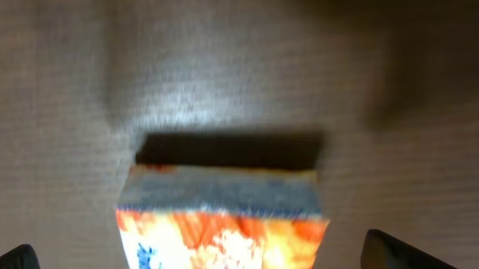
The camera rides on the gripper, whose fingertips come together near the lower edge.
Measured from the fingertips, the orange box at column 219, row 237 is 1.8 centimetres away.
